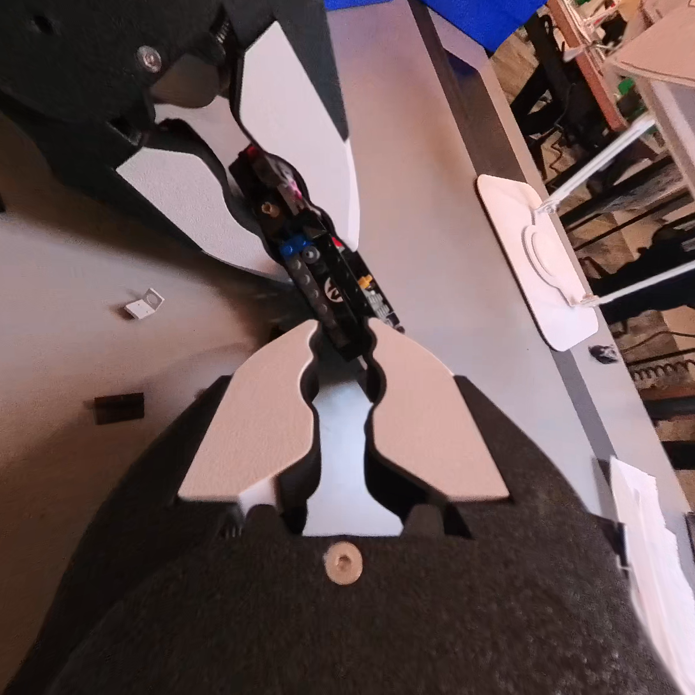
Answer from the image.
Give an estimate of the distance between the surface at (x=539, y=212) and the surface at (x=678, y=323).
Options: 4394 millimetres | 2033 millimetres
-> 4394 millimetres
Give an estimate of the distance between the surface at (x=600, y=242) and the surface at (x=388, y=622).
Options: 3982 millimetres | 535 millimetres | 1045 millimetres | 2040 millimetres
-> 3982 millimetres
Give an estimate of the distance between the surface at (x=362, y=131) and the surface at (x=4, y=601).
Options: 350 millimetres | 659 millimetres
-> 350 millimetres
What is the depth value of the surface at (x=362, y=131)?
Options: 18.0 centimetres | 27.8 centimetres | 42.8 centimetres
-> 27.8 centimetres
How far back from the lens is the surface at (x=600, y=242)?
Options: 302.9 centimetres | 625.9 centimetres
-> 302.9 centimetres
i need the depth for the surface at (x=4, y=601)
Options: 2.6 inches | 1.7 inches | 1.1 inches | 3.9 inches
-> 3.9 inches
